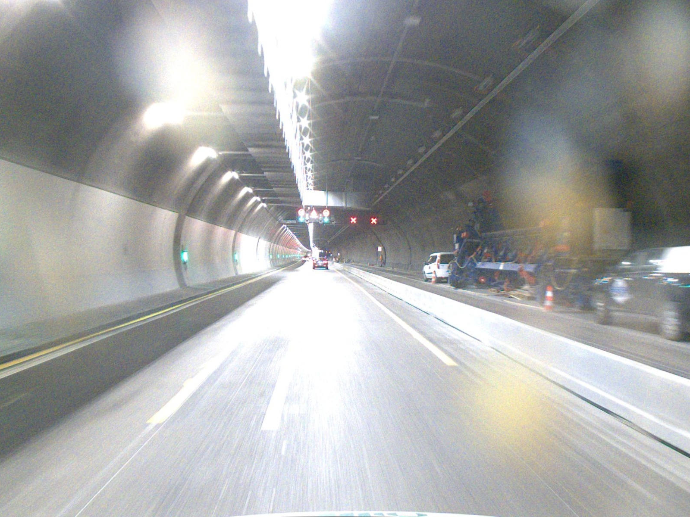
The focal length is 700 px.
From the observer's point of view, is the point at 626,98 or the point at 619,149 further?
the point at 619,149

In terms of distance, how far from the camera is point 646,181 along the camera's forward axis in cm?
2181

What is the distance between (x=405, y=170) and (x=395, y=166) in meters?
0.83

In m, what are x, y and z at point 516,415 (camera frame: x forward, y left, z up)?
(6.89, -1.69, -1.47)

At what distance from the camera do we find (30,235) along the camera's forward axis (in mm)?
14398

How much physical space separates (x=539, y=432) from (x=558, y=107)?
60.9 feet

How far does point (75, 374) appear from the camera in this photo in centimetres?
901

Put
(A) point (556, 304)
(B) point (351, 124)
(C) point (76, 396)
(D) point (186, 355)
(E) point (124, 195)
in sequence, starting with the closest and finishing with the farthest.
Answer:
(C) point (76, 396) < (D) point (186, 355) < (E) point (124, 195) < (A) point (556, 304) < (B) point (351, 124)

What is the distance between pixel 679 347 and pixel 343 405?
794 cm

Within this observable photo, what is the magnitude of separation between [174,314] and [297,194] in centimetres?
2808

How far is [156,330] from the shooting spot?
14066 millimetres

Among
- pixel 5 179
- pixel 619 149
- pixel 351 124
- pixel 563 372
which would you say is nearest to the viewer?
pixel 563 372

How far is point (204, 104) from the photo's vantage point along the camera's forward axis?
70.8 ft

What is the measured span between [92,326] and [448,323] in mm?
7891

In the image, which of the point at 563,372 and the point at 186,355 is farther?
the point at 186,355

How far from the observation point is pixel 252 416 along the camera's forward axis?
6.76 m

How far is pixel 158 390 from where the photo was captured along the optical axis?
8049 mm

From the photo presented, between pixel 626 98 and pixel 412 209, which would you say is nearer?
pixel 626 98

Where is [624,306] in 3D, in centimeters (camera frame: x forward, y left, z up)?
(1611, -643, -105)

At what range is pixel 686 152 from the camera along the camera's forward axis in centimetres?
1887

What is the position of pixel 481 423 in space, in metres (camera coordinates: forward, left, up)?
(6.53, -1.27, -1.47)

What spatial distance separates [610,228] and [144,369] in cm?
1639

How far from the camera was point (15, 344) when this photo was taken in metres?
11.0
